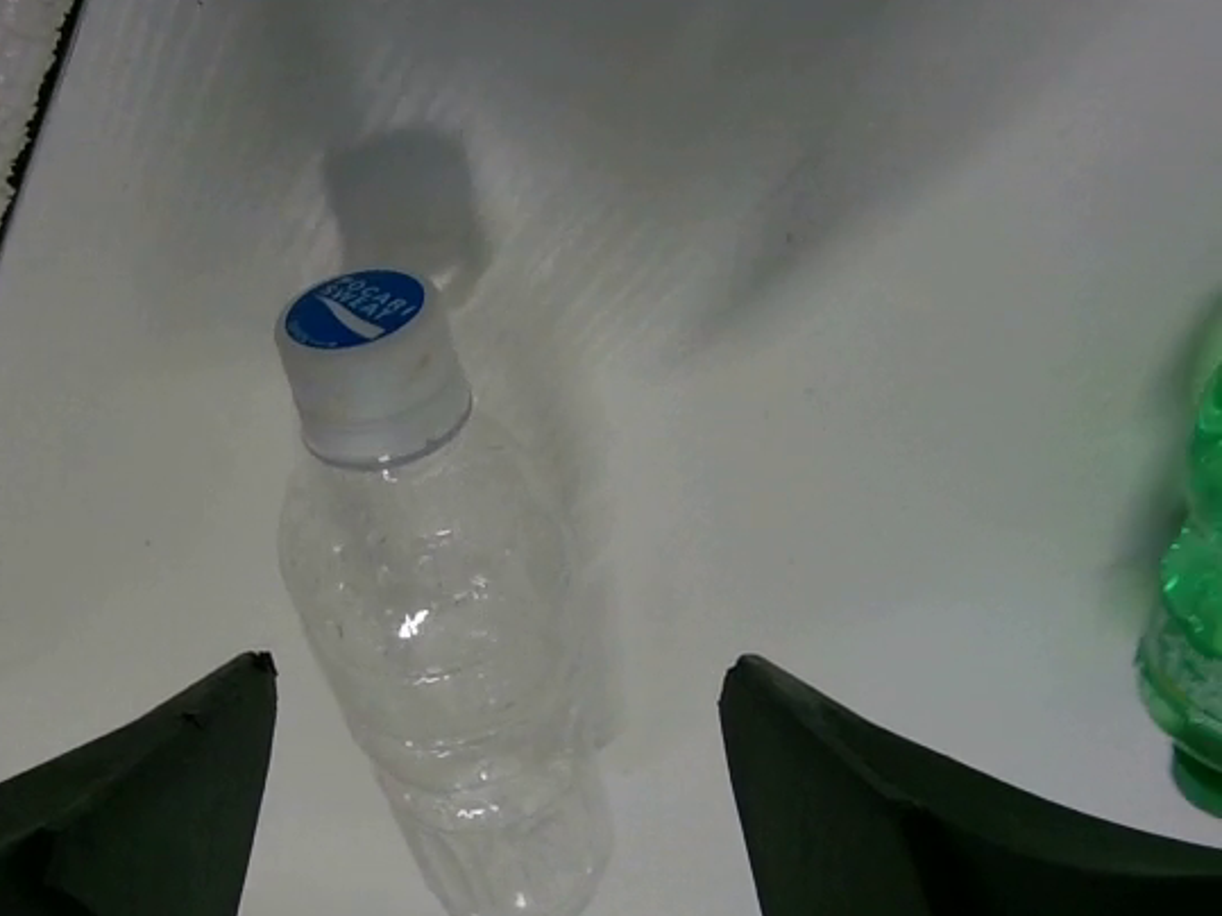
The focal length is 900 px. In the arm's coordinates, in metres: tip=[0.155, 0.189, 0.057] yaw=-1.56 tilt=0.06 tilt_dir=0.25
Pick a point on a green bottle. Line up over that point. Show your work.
Green bottle: pixel (1180, 654)
Spot straight below the gripper: (502, 395)
Offset right in the picture ≈ 0.173 m
Offset up in the picture ≈ -0.062 m
Picture right, in the arm's axes = (cos(yaw), sin(yaw)) = (cos(-1.56), sin(-1.56)) = (0.011, -1.000)
Picture up, in the arm's axes = (-sin(yaw), cos(yaw)) = (1.000, 0.011)
Move = offset right · picture right + offset up · picture up = 0.173 · (0.011, -1.000) + (-0.062) · (1.000, 0.011) = (-0.060, -0.174) m
New position = tip + move = (0.155, 0.189) + (-0.060, -0.174) = (0.095, 0.015) m
Length of the move = √((-0.060)² + (-0.174)²) = 0.184 m
Lined up already (within 0.02 m)? 0.184 ≥ 0.02, so no
